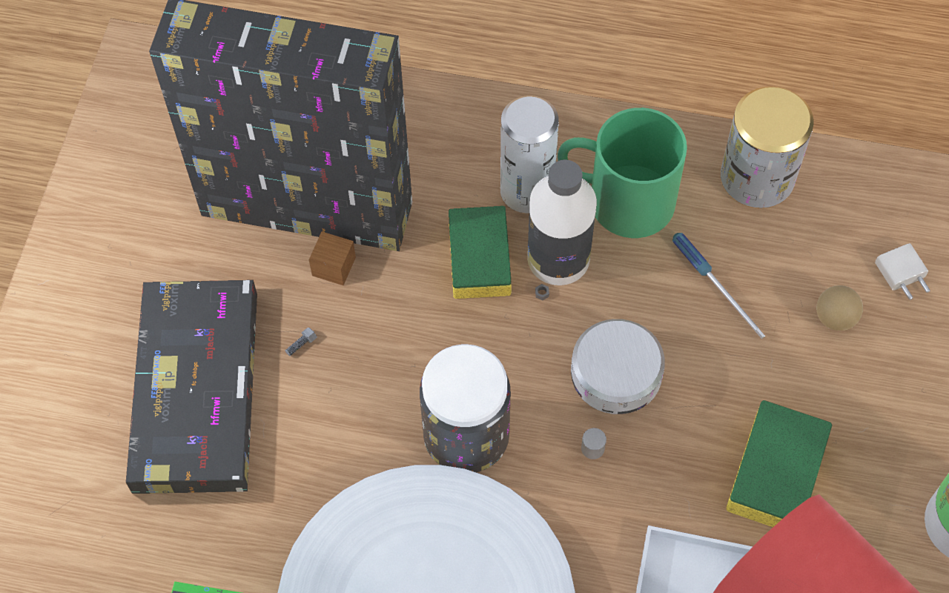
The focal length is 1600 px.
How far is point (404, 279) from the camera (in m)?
1.541
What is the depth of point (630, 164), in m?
1.592
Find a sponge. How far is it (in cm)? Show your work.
Position in the image: (480, 252)
Opposite edges: (477, 207), (482, 296)
Size in pixels = sqrt((482 - 477)**2 + (296 - 207)**2) = 89 px
Physical size ~ 9.0 cm
Distance from the camera = focal length * physical size / size in pixels = 1600 * 9.0 / 89 = 161.8 cm
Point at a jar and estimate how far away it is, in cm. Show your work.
Position in the image: (465, 408)
Opposite edges: (420, 408), (509, 408)
Size in pixels = 509 - 420 = 89 px
Physical size ~ 7.6 cm
Distance from the camera = focal length * physical size / size in pixels = 1600 * 7.6 / 89 = 136.6 cm
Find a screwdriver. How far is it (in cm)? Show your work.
Position in the image: (706, 271)
Opposite edges: (675, 234), (763, 338)
Size in pixels = sqrt((763 - 675)**2 + (338 - 234)**2) = 136 px
Physical size ~ 13.3 cm
Distance from the camera = focal length * physical size / size in pixels = 1600 * 13.3 / 136 = 156.5 cm
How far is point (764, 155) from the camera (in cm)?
148.6
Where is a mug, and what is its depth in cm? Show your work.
Position in the image: (637, 158)
Opposite edges: (605, 122), (669, 220)
Size in pixels = sqrt((669 - 605)**2 + (220 - 122)**2) = 117 px
Physical size ~ 11.7 cm
Distance from the camera = focal length * physical size / size in pixels = 1600 * 11.7 / 117 = 160.0 cm
